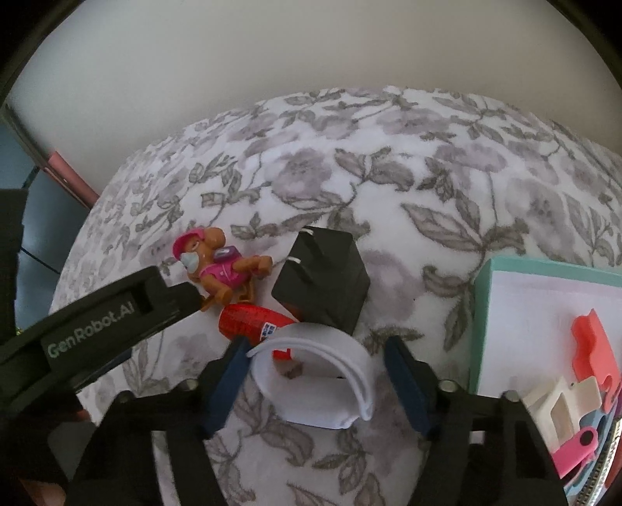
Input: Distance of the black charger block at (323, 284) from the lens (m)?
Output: 0.095 m
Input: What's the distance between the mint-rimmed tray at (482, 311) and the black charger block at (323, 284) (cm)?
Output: 7.7 cm
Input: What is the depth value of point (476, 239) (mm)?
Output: 129 mm
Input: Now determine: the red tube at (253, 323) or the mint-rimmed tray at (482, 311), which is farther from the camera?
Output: The red tube
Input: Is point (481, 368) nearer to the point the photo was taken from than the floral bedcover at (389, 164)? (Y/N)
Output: Y
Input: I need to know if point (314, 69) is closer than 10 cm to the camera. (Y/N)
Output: N
